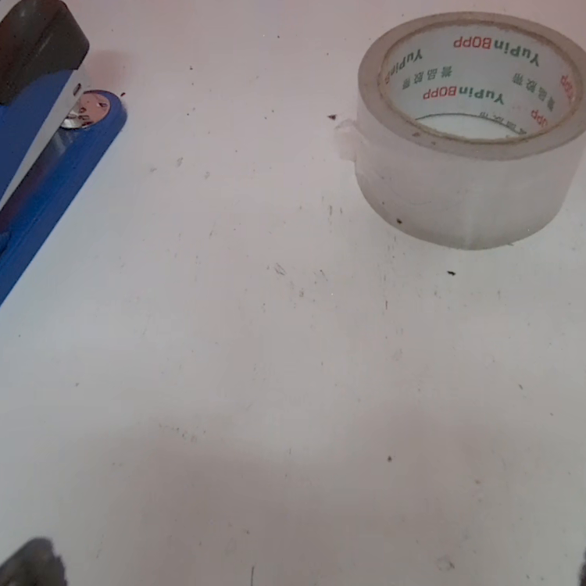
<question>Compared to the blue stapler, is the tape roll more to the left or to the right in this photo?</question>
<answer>right</answer>
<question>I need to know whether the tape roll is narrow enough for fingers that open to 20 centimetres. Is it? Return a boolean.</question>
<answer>true</answer>
